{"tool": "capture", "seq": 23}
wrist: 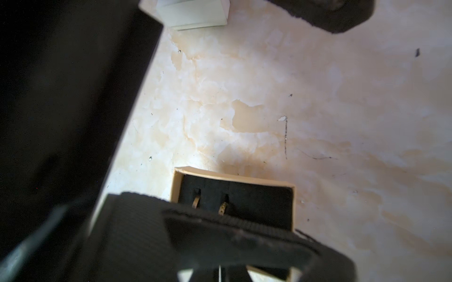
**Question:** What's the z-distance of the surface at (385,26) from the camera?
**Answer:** roughly 127 millimeters

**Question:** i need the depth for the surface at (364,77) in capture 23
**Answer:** roughly 125 millimeters

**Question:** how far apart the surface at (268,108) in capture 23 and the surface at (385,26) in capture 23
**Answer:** roughly 108 millimeters

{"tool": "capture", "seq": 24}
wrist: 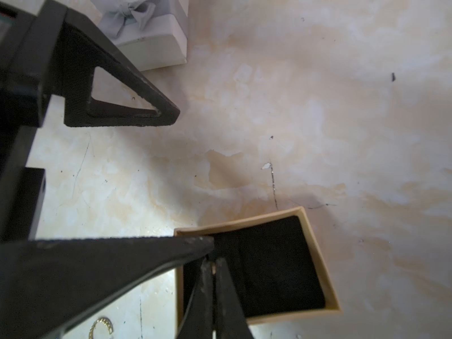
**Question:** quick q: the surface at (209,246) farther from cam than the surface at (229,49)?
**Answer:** no

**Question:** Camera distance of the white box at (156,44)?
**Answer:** roughly 150 millimeters

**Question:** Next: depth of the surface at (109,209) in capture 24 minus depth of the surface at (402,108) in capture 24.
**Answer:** roughly 33 millimeters

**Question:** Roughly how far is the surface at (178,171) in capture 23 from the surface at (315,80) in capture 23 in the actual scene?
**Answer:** roughly 133 millimeters

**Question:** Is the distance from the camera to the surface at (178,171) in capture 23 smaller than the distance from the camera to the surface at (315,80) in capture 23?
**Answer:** yes

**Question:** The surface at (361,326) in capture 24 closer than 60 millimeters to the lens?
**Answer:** no

